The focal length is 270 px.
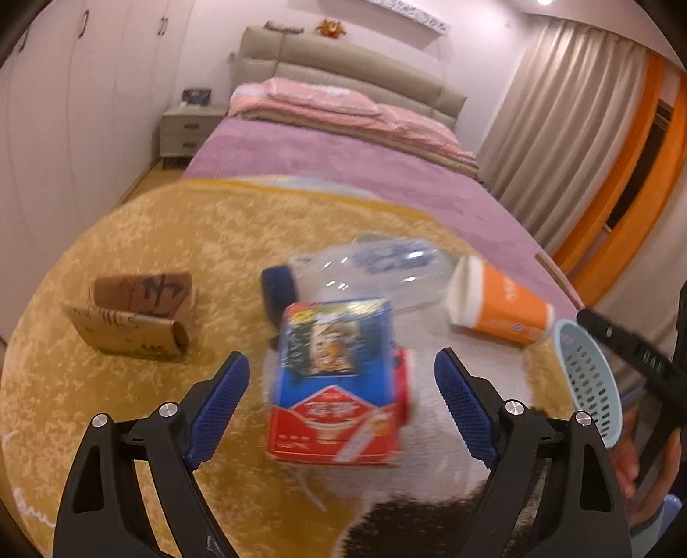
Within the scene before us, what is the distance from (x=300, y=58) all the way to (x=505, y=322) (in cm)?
210.1

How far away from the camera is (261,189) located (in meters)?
0.31

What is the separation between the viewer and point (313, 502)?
114 millimetres

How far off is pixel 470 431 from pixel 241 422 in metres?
0.13

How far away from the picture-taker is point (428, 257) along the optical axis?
222mm

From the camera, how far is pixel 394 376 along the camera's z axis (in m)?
0.12

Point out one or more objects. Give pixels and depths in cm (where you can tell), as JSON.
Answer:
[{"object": "rug", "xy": [123, 408]}, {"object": "blue-and-red carton", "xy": [336, 387], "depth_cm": 11.9}]

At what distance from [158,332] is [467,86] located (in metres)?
2.92

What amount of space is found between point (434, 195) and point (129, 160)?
1785 mm

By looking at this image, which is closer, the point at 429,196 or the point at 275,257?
the point at 275,257

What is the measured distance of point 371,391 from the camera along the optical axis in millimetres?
115

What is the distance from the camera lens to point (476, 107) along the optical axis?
6.807 feet

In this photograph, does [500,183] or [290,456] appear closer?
[290,456]

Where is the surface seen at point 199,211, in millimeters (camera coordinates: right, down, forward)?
(-151, -72, 248)

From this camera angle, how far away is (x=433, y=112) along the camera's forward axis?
76.74 inches

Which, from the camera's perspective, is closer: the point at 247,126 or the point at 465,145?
the point at 247,126

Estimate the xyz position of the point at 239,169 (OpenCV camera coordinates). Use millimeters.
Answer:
(-326, -345, 756)

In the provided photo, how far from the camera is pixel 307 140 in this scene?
1.15 meters
